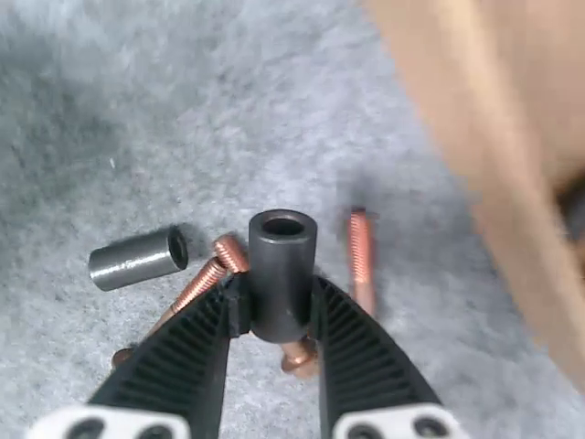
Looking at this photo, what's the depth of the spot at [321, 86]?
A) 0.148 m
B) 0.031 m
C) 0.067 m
A
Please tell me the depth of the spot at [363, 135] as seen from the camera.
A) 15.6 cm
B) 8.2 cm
A
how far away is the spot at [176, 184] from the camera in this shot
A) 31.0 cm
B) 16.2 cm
B
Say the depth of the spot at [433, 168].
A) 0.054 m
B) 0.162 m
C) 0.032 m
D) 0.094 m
B
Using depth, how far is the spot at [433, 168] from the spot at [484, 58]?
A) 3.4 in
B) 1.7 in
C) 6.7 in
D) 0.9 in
B
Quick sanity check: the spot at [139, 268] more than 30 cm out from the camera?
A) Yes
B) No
B
